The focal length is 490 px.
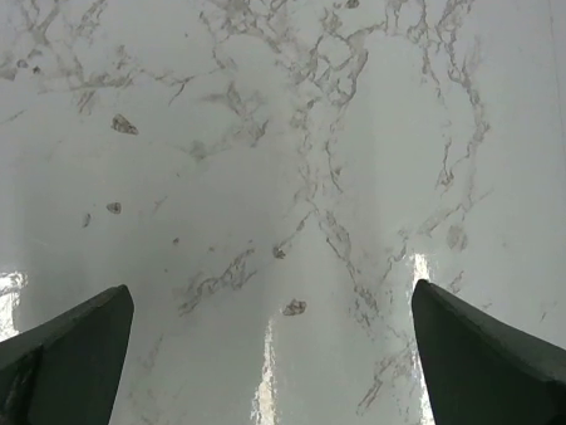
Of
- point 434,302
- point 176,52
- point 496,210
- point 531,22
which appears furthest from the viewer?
point 531,22

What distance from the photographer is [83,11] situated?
0.654ft

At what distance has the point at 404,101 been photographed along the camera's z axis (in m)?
0.25

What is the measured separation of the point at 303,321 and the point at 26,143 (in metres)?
0.13

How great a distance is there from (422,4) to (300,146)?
10.6cm

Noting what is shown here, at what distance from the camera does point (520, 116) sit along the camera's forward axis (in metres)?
0.27

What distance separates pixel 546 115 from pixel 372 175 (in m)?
0.12

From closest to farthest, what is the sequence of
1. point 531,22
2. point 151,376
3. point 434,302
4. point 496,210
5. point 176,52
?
point 434,302, point 151,376, point 176,52, point 496,210, point 531,22

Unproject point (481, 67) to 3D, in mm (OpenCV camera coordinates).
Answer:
(106, -77, 266)

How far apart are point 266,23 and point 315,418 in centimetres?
17.7

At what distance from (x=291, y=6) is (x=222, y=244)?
11.6 cm

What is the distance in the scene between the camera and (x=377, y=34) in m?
0.25

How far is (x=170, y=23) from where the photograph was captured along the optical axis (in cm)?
21.1

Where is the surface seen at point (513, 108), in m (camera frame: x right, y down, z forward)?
(0.125, -0.056, 0.270)

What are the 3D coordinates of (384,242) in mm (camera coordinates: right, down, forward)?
(48, 14, 232)

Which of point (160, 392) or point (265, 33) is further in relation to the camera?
point (265, 33)

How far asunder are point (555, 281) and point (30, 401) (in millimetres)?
263

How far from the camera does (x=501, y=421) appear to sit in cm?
9.1

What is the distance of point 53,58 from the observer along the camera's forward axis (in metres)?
0.19

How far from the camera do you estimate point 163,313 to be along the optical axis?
0.19 metres

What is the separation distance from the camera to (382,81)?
0.24 m

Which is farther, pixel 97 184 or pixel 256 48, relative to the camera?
pixel 256 48
